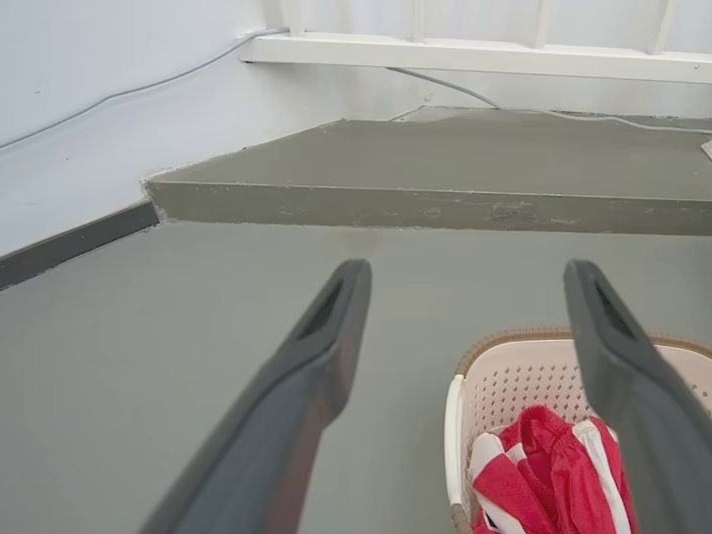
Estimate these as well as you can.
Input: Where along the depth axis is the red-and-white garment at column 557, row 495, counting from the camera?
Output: 0.39 m
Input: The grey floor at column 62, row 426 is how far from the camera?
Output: 0.61 m
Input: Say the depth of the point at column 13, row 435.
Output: 0.60 m
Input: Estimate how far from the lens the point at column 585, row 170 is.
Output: 0.78 m
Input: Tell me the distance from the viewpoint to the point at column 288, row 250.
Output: 0.80 m
